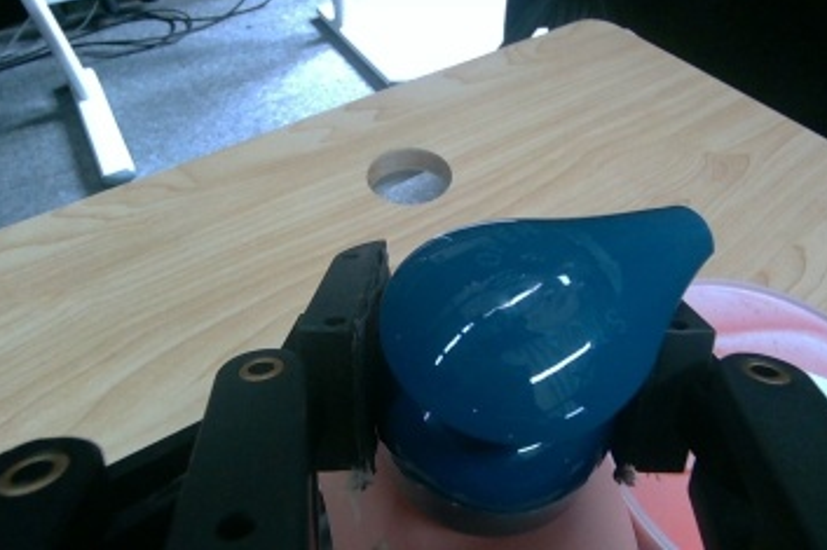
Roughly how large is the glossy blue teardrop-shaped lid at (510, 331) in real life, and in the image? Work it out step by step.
True span ≈ 4.4 cm
Edges: (383, 342), (668, 319)
Span in pixels = √((668 - 383)² + (342 - 319)²) = 286 px
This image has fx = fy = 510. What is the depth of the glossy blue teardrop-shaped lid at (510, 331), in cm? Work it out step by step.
Depth = focal length · true span / span in pixels = 510 · 4.4 / 286 = 7.8 cm
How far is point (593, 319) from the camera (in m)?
0.073
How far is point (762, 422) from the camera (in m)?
0.061
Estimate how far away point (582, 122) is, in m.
0.338
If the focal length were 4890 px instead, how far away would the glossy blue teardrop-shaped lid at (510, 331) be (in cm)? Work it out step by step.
Depth = focal length · true span / span in pixels = 4890 · 4.4 / 286 = 75.2 cm
